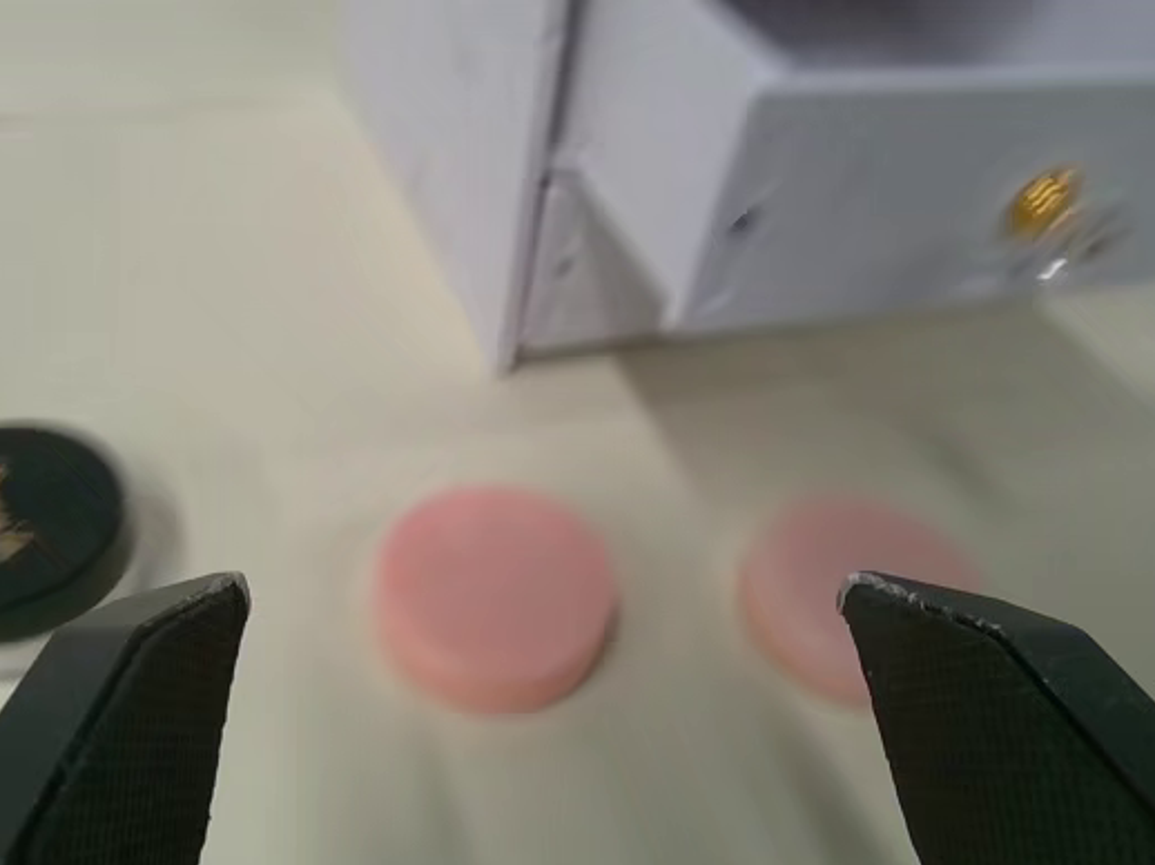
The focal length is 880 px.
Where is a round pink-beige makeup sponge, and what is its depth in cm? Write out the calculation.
Location: (493, 596)
Opposite edges: (375, 599), (616, 599)
Size in the image = 616 - 375 = 241 px
Real size ≈ 5.3 cm
Distance = focal length · real size / size in the image = 880 · 5.3 / 241 = 19.4 cm
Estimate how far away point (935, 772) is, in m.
0.084
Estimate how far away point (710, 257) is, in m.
0.153
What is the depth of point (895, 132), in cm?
14.4
